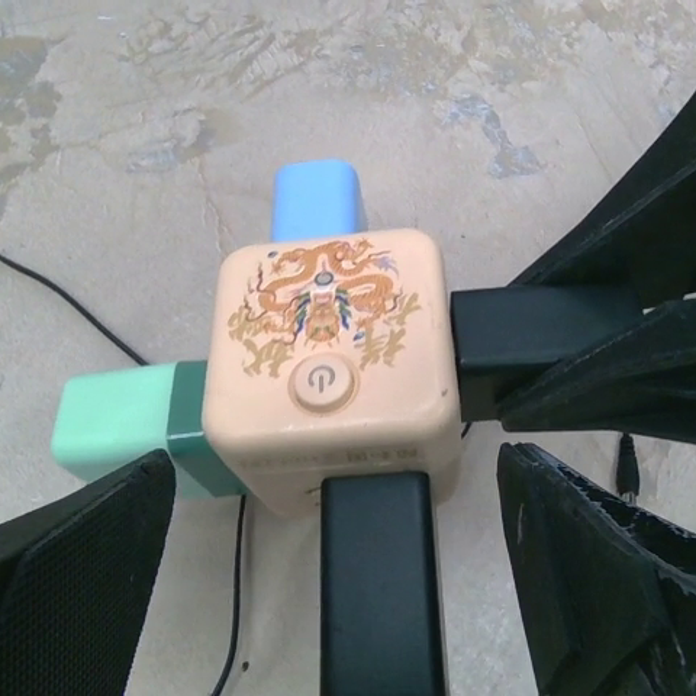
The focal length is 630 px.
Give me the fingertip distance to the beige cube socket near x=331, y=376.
About 1.0 in from the beige cube socket near x=331, y=376.

